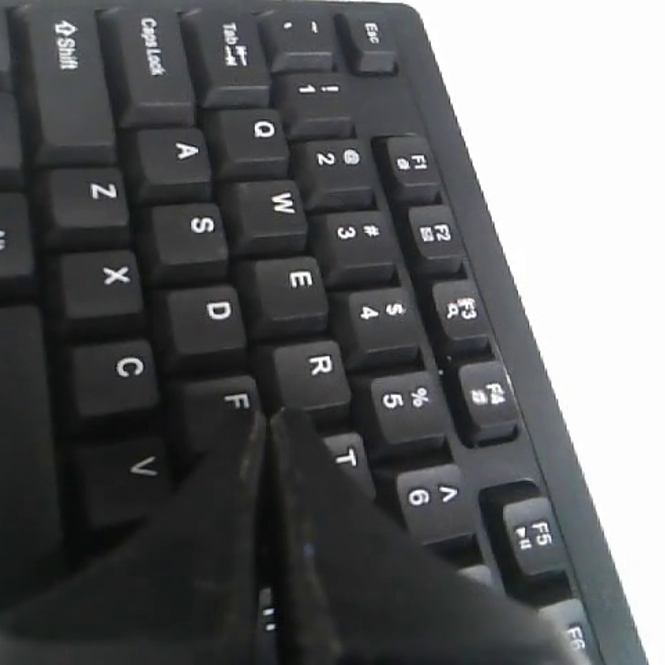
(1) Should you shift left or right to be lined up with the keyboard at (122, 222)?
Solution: left
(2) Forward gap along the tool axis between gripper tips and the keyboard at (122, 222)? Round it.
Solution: 3 centimeters
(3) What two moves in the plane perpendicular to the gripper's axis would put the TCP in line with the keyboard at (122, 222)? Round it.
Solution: 3 centimeters to the left, then 4 centimeters up
